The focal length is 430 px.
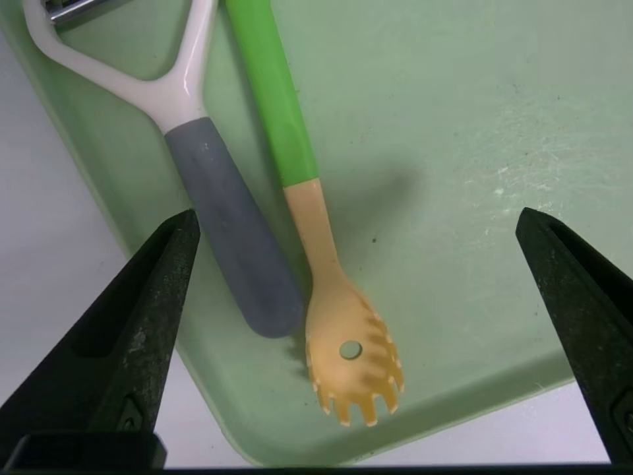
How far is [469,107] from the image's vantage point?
6.39 inches

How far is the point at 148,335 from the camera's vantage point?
3.32 inches

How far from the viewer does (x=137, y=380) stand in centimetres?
7.9

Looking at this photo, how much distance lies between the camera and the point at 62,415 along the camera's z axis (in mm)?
64

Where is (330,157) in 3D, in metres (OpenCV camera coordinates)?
(0.005, -0.031, 0.166)

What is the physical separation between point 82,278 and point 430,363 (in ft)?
0.504

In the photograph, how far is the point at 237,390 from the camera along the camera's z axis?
190 millimetres

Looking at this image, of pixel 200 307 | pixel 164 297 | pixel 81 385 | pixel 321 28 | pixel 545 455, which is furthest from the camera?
pixel 545 455

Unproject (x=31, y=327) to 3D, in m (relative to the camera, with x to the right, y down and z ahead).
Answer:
(-0.121, 0.038, 0.182)

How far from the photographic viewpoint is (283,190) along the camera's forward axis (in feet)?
0.525

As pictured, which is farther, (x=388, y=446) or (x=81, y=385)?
(x=388, y=446)

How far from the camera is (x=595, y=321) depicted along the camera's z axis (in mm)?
84

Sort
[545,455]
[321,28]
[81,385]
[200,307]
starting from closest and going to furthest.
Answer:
[81,385] → [321,28] → [200,307] → [545,455]

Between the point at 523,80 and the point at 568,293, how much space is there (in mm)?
100

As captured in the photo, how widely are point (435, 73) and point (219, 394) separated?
0.162 metres

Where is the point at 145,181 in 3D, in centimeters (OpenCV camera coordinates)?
(-6.7, -2.2, 16.7)

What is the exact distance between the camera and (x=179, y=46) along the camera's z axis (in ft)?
0.507

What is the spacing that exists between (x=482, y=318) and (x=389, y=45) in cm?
11.9

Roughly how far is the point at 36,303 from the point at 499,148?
201 millimetres

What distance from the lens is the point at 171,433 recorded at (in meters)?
0.196

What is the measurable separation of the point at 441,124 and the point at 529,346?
10.6 cm

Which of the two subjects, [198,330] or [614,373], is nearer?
[614,373]

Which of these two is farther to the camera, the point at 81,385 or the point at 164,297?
the point at 164,297
